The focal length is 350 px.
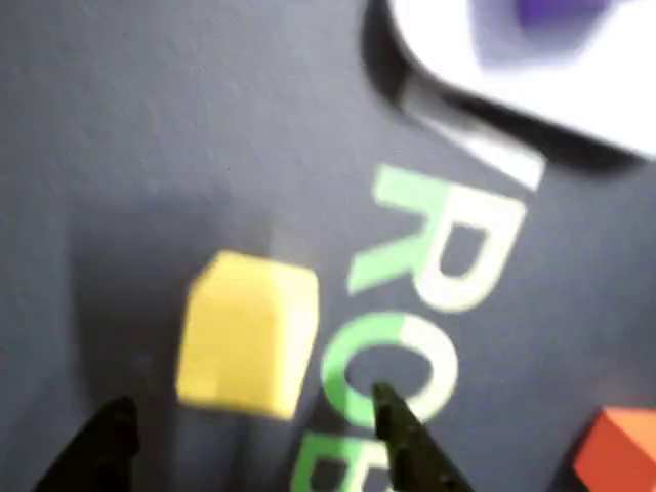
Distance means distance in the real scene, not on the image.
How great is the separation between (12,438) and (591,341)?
0.18 meters

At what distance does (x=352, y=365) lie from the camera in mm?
104

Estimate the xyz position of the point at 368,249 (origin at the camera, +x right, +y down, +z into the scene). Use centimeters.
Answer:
(1.1, 0.0, 9.2)

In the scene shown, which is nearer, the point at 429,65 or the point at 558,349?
the point at 429,65

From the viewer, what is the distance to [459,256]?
94 millimetres

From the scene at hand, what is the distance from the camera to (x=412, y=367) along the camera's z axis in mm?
105

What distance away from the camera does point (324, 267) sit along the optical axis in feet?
0.31

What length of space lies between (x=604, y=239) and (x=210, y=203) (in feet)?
0.34

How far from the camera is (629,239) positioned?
9.5 cm

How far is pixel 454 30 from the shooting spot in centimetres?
7.6

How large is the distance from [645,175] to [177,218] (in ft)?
0.39

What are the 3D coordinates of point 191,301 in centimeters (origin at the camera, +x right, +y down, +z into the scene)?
(-2.6, 1.0, 7.0)

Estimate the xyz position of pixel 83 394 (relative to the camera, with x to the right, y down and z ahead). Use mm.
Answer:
(-71, 42, 104)

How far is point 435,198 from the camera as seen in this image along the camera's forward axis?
89 mm

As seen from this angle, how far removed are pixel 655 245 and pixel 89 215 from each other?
0.483 ft

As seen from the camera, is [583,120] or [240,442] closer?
[583,120]

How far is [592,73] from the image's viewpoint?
0.08 metres

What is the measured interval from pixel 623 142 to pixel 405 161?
4.7cm

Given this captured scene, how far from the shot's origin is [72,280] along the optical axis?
0.09 m

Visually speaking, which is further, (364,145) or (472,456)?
(472,456)
